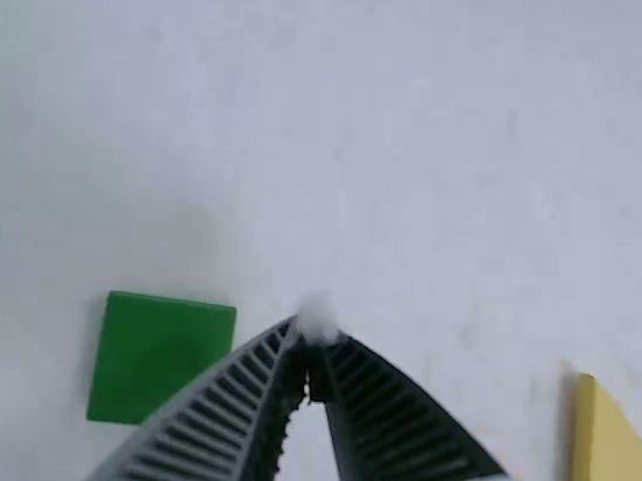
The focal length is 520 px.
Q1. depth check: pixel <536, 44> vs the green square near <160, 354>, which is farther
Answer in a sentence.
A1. Ranking pixel <536, 44> and the green square near <160, 354> by depth, the farther comes out as pixel <536, 44>.

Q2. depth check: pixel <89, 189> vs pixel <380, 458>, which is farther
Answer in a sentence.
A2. Ranking pixel <89, 189> and pixel <380, 458> by depth, the farther comes out as pixel <89, 189>.

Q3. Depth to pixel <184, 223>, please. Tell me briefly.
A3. The depth of pixel <184, 223> is 16.3 cm.

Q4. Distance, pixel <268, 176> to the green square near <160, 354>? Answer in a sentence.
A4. Pixel <268, 176> and the green square near <160, 354> sit about 6.3 cm from each other.

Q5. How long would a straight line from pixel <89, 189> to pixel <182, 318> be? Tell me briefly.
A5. Straight-line distance, pixel <89, 189> to pixel <182, 318>: 4.9 cm.

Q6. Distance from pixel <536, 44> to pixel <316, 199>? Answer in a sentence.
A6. A string stretched from pixel <316, 199> to pixel <536, 44> would measure 10.2 cm.

